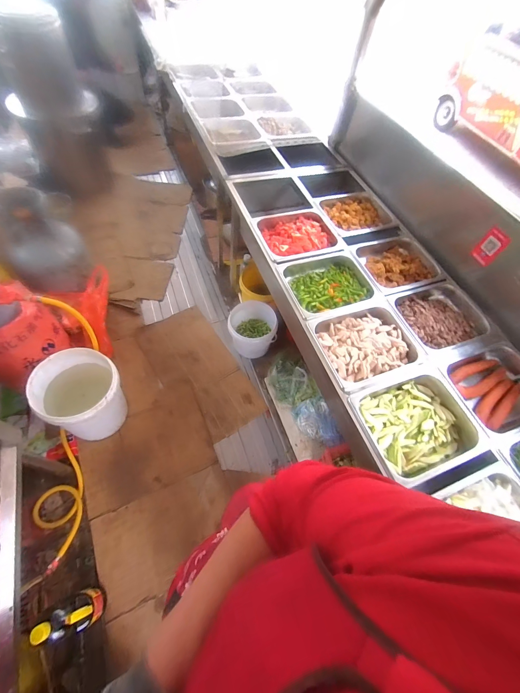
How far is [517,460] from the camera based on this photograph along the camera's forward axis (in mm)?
800

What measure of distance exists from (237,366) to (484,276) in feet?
3.898

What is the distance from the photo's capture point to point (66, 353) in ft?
3.853

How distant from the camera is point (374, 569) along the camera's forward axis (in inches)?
7.81

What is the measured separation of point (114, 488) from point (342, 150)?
209.6 cm

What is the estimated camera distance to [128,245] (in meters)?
2.203

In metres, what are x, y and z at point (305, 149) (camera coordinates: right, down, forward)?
(0.249, -1.081, 1.603)

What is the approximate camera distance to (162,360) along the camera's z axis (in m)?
1.643

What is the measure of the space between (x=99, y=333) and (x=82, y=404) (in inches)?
14.19

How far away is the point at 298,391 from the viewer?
1.513 m

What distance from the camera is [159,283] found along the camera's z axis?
6.036ft

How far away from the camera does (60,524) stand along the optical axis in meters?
1.201

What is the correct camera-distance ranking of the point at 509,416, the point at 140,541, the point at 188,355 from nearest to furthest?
the point at 509,416 → the point at 140,541 → the point at 188,355

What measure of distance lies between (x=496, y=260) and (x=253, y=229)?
89.8 centimetres

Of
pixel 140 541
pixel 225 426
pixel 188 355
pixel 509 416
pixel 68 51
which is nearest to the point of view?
pixel 509 416

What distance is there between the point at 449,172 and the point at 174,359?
5.029ft

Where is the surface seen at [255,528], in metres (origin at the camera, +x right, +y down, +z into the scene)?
(-0.006, 0.212, 0.340)

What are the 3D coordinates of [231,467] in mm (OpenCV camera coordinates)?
(-136, 575, 1387)

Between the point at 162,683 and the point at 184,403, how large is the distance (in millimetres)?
1271

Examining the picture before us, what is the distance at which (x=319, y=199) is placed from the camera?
4.517 feet

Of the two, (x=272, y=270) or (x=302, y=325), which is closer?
(x=302, y=325)

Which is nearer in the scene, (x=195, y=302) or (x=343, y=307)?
(x=343, y=307)

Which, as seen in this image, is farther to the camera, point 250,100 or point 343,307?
point 250,100
